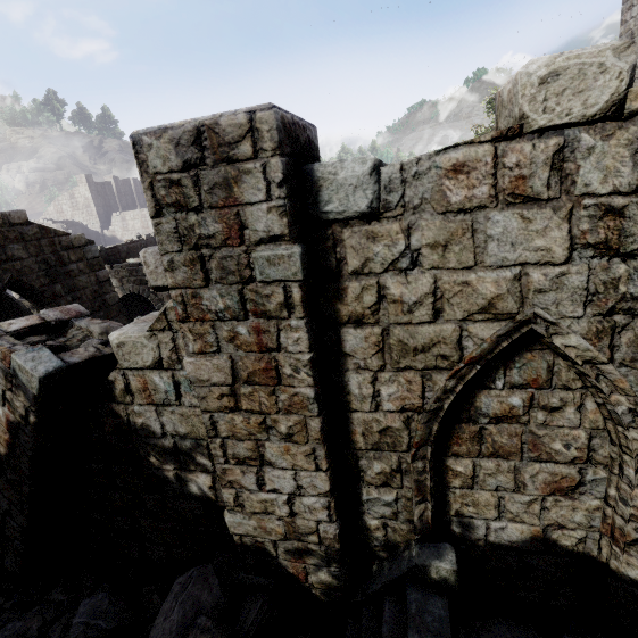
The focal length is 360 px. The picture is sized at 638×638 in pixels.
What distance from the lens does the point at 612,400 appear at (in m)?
3.19

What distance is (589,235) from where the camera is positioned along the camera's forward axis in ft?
9.06

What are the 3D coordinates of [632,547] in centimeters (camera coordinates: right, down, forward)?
(301, 219, 363)

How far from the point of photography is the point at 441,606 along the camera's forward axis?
12.1ft

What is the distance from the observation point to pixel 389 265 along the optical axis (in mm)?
3173

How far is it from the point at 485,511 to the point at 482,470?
0.56m

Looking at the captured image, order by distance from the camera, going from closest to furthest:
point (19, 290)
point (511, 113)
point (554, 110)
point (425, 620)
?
point (554, 110) → point (511, 113) → point (425, 620) → point (19, 290)

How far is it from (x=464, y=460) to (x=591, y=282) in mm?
2204

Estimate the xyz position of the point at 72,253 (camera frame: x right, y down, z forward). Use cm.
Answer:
(-849, -228, 1226)

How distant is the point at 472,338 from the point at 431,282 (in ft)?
2.04

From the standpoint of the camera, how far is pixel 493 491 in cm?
407

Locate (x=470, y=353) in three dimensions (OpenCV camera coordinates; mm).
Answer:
(1344, 298, 3286)

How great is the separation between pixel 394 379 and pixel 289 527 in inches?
82.3

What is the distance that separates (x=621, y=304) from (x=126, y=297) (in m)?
22.5

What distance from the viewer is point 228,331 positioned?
11.1 ft

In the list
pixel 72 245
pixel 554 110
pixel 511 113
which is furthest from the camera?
pixel 72 245

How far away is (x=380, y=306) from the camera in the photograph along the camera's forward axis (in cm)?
333

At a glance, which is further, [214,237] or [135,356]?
[135,356]

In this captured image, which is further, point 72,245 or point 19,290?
point 72,245

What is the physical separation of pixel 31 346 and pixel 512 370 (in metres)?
5.31

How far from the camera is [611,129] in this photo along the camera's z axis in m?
2.50

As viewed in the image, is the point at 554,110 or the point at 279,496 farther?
the point at 279,496

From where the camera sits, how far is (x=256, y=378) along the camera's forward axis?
3.49 metres
